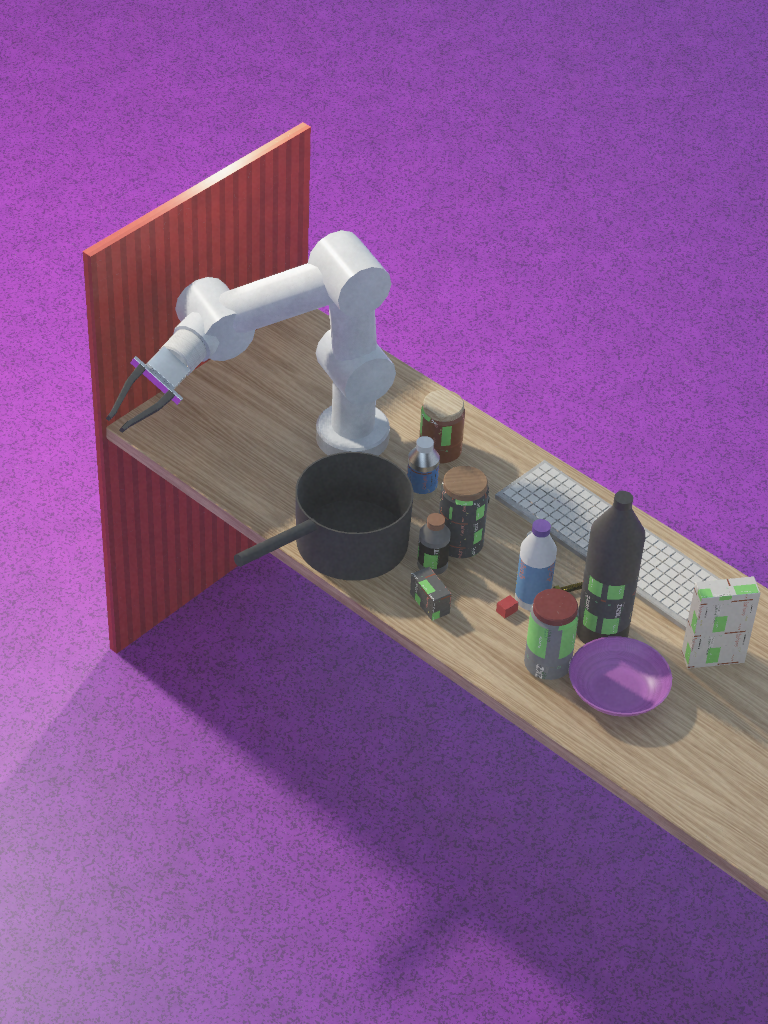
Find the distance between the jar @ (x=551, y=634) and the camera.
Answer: roughly 3.55 m
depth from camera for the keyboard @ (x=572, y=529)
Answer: roughly 3.86 m
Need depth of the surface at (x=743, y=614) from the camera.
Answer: roughly 3.59 m
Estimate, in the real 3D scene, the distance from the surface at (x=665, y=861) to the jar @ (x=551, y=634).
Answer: roughly 0.78 m
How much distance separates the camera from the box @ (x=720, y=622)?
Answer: roughly 3.59 m
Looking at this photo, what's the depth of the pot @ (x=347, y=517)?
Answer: roughly 3.87 m
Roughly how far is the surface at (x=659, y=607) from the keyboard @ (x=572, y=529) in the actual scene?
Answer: roughly 0.22 m
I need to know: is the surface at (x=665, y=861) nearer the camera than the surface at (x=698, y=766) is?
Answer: no
